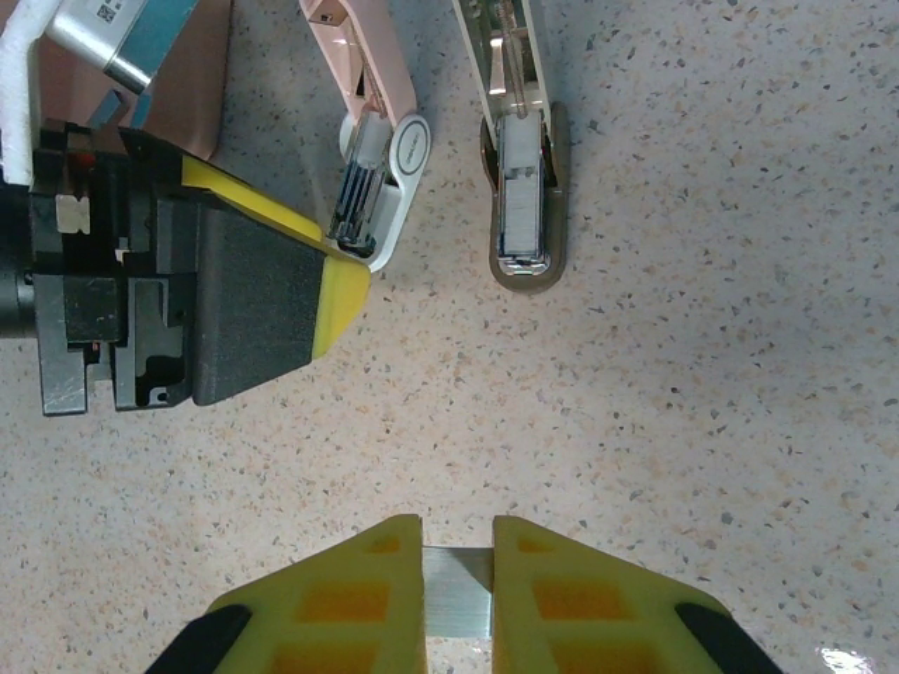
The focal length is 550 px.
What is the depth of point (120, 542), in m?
0.283
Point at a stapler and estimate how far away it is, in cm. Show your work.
Location: (526, 146)
Opposite edges: (481, 148), (567, 136)
Size in the image = √((567 − 481)² + (148 − 136)²) = 87 px
Real size ≈ 3.1 cm
Depth = focal length × real size ÷ size in the image = 550 × 3.1 ÷ 87 = 19.6 cm
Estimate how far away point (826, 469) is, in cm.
16.8
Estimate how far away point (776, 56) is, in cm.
17.9
